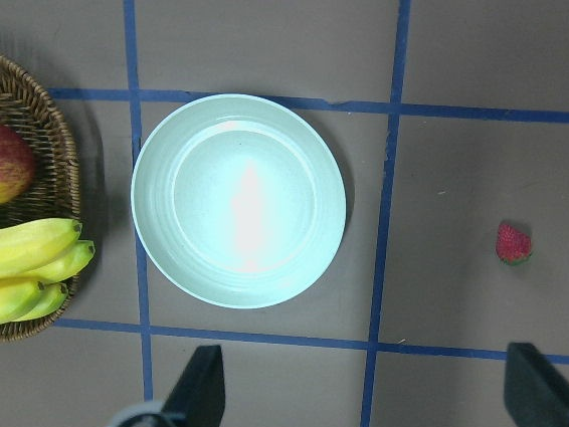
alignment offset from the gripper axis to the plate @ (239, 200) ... Left by 103 millimetres, then up by 16 millimetres
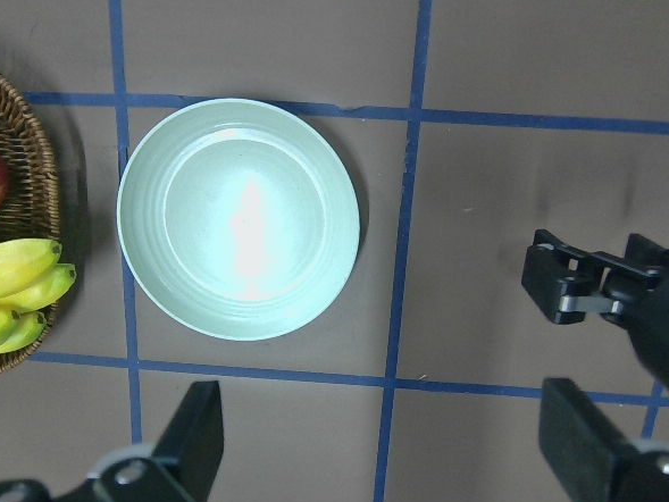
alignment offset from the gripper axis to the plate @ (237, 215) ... Left by 105 millimetres, then up by 18 millimetres
